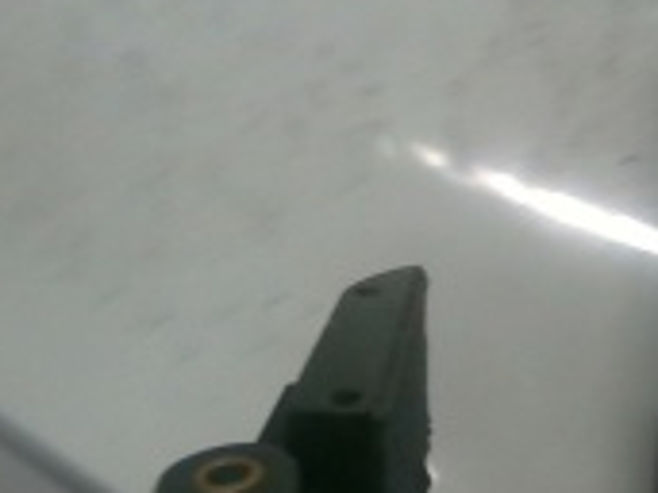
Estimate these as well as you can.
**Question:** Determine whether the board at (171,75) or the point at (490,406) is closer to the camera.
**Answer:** point at (490,406)

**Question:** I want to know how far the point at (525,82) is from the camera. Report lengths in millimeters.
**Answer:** 161

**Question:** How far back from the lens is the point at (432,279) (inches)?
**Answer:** 6.4

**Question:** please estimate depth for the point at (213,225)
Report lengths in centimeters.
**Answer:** 19.6

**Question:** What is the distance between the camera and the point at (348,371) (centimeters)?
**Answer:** 8.1

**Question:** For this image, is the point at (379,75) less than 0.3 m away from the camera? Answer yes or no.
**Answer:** Yes

